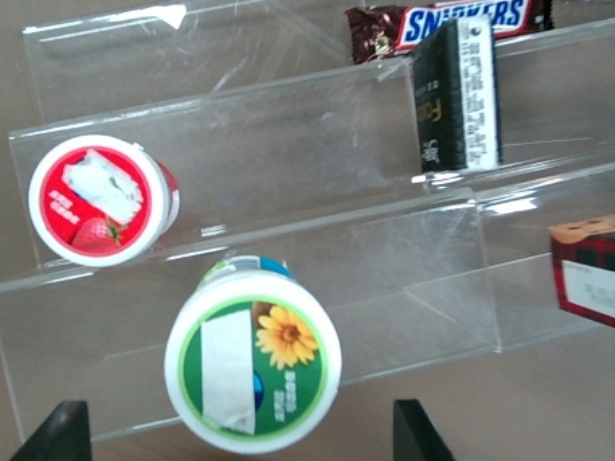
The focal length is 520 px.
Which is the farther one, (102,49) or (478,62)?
(102,49)

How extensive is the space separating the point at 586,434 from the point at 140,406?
1.210 ft

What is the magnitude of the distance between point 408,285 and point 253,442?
12.1 centimetres

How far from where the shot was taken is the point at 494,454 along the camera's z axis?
420 mm

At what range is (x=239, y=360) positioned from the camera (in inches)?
6.04

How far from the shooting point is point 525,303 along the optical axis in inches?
10.15

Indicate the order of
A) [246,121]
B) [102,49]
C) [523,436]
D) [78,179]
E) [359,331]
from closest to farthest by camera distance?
[78,179] < [359,331] < [246,121] < [102,49] < [523,436]

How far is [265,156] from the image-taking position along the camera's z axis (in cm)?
30.2

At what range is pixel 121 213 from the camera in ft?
0.678

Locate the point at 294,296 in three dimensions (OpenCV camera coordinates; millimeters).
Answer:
(-4, 20, 157)

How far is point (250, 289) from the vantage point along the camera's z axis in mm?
155

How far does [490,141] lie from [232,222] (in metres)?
0.145

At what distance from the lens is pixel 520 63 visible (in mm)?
390

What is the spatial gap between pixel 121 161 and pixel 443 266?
0.507 ft

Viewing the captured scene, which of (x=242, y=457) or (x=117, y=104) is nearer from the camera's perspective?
(x=117, y=104)

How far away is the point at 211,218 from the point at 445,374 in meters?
0.232

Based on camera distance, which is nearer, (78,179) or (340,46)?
(78,179)

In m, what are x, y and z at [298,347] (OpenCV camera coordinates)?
(-0.003, 0.035, 0.156)

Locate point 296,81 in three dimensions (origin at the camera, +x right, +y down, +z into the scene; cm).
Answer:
(-0.7, -8.7, 30.1)

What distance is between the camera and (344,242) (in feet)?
0.804

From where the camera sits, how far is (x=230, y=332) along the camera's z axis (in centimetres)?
15.3

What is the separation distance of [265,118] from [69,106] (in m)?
0.162

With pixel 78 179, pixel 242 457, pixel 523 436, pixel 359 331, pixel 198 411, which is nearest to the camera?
pixel 198 411
